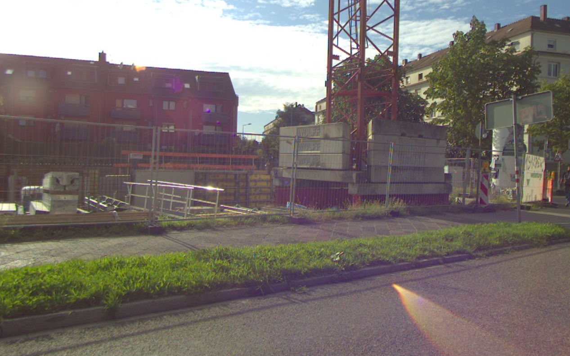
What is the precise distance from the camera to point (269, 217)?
1053 centimetres

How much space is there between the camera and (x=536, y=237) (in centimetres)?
961

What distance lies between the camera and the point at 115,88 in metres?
53.8

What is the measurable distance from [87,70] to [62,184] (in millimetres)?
47886

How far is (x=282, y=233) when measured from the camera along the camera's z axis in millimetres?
8690

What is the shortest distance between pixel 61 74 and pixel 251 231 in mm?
53330

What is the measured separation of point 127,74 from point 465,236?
184 ft

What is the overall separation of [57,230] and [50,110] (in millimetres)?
50443

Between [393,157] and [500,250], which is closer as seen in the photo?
[500,250]

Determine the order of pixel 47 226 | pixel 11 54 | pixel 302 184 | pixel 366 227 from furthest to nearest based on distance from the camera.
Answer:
pixel 11 54, pixel 302 184, pixel 366 227, pixel 47 226

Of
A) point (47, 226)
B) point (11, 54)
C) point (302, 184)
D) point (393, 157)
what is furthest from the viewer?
point (11, 54)

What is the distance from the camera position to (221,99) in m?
59.1

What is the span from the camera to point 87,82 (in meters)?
52.1

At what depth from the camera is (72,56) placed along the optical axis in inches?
2241

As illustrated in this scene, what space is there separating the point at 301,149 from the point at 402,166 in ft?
12.2

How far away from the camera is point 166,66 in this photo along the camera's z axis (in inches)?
2425

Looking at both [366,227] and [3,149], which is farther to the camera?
[3,149]

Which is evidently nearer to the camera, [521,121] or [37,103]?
[521,121]

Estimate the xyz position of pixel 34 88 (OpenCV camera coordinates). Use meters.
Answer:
(-29.23, -9.98, 49.87)

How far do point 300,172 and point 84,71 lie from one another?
4521 cm

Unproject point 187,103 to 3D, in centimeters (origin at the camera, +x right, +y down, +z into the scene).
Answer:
(-1288, -949, 5763)

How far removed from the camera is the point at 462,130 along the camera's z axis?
82.4 feet

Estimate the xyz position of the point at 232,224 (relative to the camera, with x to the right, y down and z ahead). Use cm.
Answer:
(-115, 98, 970)
